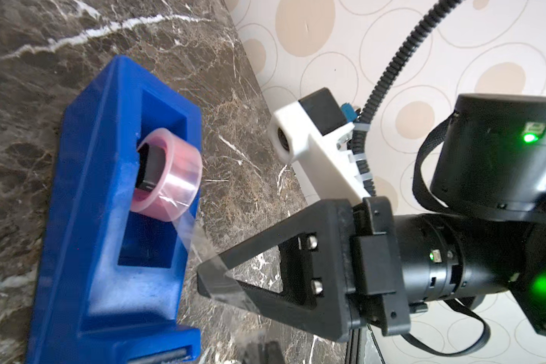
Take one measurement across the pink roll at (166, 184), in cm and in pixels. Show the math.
Real span ≈ 4.1 cm
Edges: (162, 220), (173, 134)
Apparent span = √((173 − 162)² + (220 − 134)²) = 87 px
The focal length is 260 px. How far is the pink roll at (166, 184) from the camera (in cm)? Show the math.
Distance from the camera = focal length × real span ÷ apparent span = 260 × 4.1 ÷ 87 = 12.3 cm
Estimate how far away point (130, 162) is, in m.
0.119
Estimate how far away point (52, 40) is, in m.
0.172
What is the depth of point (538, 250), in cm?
15.8
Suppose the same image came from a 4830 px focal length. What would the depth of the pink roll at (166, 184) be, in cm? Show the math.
Distance from the camera = focal length × real span ÷ apparent span = 4830 × 4.1 ÷ 87 = 227.6 cm
